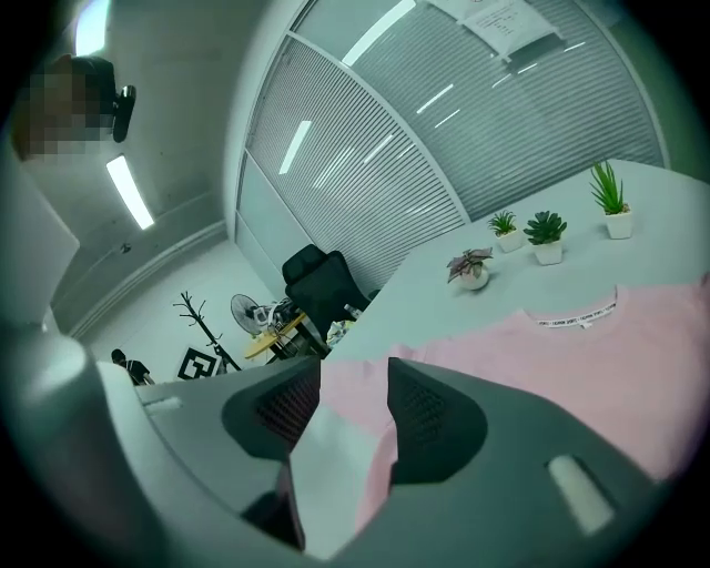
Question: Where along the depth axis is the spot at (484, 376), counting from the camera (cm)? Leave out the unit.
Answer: 15.0

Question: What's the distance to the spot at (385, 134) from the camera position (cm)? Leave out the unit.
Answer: 65.3

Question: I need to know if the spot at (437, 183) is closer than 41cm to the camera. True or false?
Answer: false

